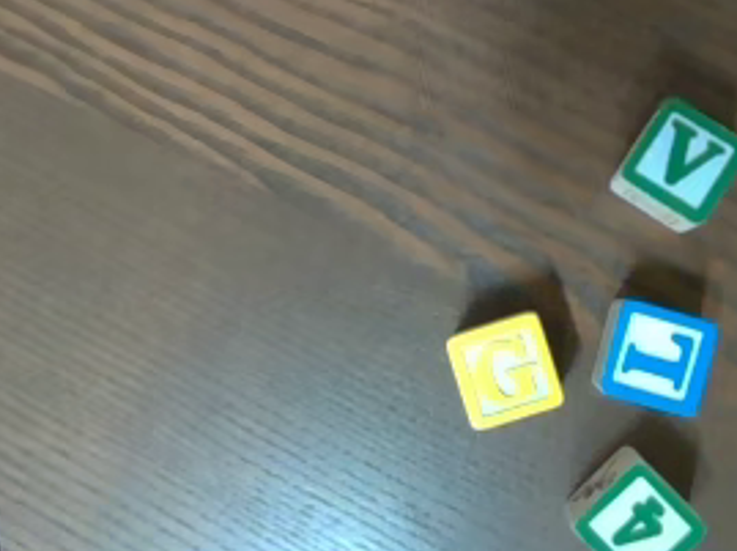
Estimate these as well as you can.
object width the yellow block at (500, 352)	3 cm
width of the blue block at (656, 352) in scene	3 cm
lens-to-blue block at (656, 352) distance	27 cm
estimated depth of the yellow block at (500, 352)	28 cm
